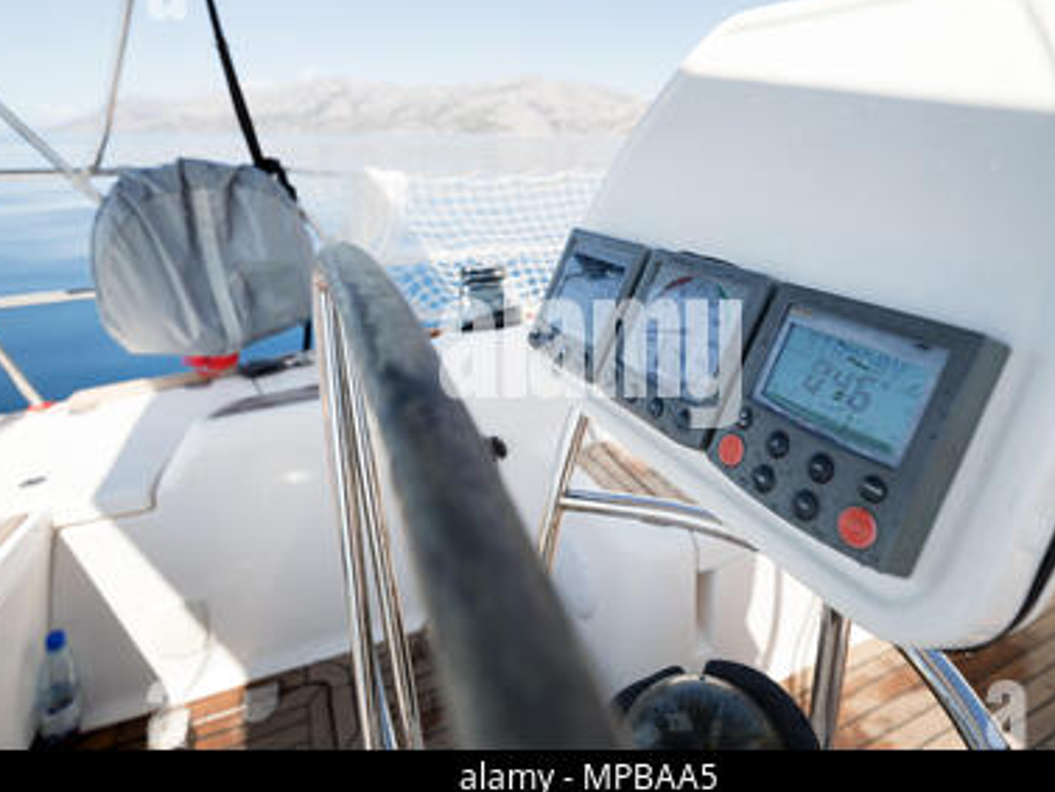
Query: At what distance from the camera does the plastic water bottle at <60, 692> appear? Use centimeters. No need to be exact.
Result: The depth is 137 cm.
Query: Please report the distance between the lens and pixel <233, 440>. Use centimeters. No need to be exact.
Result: I'd say 146 cm.
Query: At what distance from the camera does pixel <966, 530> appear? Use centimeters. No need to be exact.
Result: Close to 54 cm.
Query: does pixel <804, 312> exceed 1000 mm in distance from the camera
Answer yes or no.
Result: no
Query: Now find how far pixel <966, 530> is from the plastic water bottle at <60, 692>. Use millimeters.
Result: Roughly 1542 mm in a straight line.
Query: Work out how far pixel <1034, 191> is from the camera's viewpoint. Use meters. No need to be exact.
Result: Pixel <1034, 191> sits about 0.55 m away.
